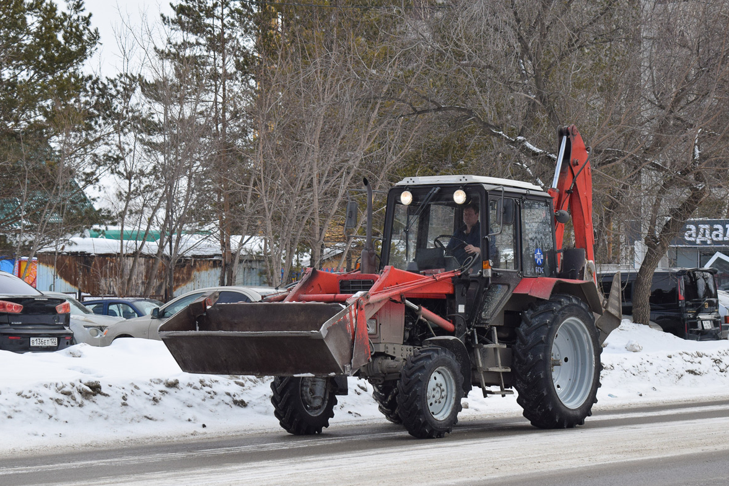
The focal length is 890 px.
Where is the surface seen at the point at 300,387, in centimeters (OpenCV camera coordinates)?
(-70, 157, 969)

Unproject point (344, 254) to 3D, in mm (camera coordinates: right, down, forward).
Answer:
(-496, 285, 21703)

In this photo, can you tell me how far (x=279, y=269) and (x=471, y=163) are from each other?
5.30 metres

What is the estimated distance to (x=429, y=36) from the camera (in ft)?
63.7

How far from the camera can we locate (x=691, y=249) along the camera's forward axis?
33737 mm

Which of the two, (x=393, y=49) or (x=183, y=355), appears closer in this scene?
(x=183, y=355)

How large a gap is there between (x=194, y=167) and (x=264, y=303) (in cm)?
1724

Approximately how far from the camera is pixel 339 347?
8.13 metres

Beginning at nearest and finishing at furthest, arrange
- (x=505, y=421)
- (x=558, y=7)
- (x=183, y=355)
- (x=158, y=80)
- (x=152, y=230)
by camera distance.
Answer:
1. (x=183, y=355)
2. (x=505, y=421)
3. (x=558, y=7)
4. (x=158, y=80)
5. (x=152, y=230)

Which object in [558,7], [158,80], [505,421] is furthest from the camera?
[158,80]

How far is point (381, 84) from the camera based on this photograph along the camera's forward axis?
20303mm

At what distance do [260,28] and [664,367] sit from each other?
15.5 meters

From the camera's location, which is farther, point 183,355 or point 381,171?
point 381,171

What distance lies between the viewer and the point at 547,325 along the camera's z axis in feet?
32.0

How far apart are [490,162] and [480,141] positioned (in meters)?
1.05

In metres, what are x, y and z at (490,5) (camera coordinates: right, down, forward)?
(2.60, -4.91, 18.49)

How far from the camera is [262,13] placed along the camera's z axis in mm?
25827

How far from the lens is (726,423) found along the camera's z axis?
10086 mm

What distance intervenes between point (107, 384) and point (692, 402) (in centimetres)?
843

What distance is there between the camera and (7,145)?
27.4 meters

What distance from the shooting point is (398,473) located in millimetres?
6758

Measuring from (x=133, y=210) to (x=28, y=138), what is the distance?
4.23 m

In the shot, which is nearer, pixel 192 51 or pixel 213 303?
pixel 213 303
